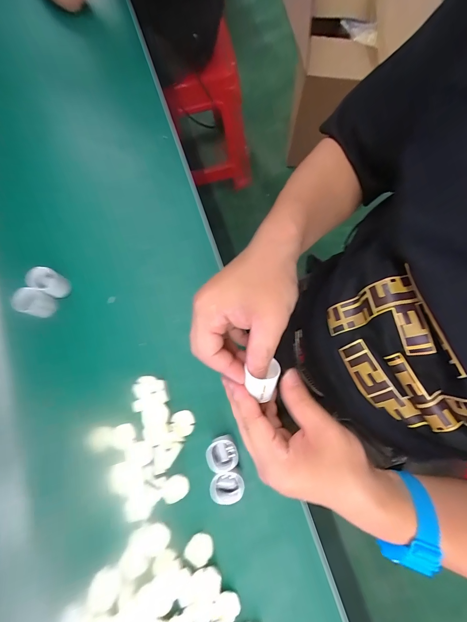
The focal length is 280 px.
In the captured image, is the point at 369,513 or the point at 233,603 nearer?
the point at 369,513

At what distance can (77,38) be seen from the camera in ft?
1.58

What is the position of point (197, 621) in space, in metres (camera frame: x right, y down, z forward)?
(-0.035, 0.306, 0.278)

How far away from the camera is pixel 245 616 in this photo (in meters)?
0.29

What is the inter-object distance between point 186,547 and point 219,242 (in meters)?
1.24

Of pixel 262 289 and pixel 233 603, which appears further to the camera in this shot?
pixel 233 603

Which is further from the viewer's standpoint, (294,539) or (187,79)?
(187,79)

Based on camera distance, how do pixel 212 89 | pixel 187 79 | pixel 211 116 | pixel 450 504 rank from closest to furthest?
pixel 450 504 → pixel 187 79 → pixel 212 89 → pixel 211 116

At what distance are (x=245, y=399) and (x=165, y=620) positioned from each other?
0.814 ft

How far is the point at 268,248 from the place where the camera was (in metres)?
0.23

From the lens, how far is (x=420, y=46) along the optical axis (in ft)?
0.87

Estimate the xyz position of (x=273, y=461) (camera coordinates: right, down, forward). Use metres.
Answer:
(0.030, 0.114, 0.215)

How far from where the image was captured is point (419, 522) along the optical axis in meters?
0.22

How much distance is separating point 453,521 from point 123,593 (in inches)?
13.02

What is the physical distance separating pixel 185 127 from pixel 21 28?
2.173ft

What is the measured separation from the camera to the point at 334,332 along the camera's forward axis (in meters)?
0.32

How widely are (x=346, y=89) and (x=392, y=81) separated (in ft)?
3.70

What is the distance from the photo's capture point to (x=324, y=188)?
1.026ft

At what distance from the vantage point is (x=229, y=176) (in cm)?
119.5

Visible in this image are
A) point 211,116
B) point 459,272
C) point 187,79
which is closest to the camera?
point 459,272

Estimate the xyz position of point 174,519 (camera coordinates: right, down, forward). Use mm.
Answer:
(-66, 232, 315)

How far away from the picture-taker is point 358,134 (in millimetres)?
317

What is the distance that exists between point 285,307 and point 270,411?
0.364 ft
